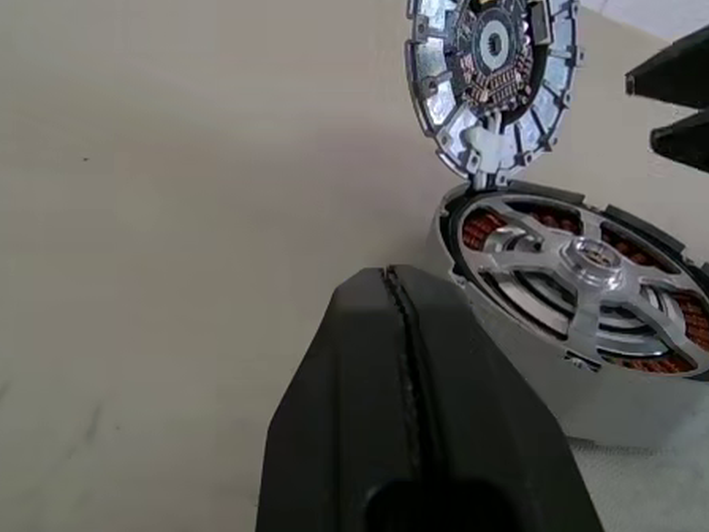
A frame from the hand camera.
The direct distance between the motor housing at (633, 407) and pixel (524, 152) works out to 4 inches.
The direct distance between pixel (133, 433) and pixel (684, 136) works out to 6 inches.
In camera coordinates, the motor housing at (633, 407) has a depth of 6 inches.
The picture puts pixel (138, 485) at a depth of 5 inches.
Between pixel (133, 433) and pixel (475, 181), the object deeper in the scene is pixel (475, 181).
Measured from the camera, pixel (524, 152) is 8 inches away.
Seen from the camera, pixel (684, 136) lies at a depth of 7 inches.
